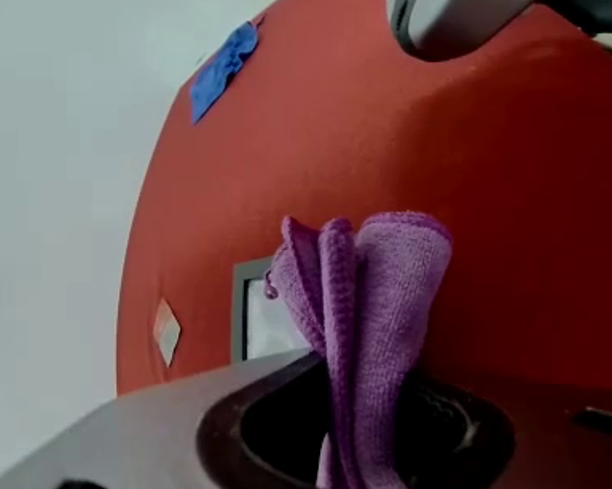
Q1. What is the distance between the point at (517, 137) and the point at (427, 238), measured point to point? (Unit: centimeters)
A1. Roughly 10.7 centimeters

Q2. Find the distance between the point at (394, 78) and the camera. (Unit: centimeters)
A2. Roughly 17.6 centimeters

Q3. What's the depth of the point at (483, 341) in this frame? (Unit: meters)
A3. Roughly 0.097 meters

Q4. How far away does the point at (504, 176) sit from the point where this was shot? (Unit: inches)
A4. Roughly 4.2 inches

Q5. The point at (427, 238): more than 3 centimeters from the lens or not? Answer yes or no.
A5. Yes

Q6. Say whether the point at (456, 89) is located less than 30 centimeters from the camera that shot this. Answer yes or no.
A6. Yes

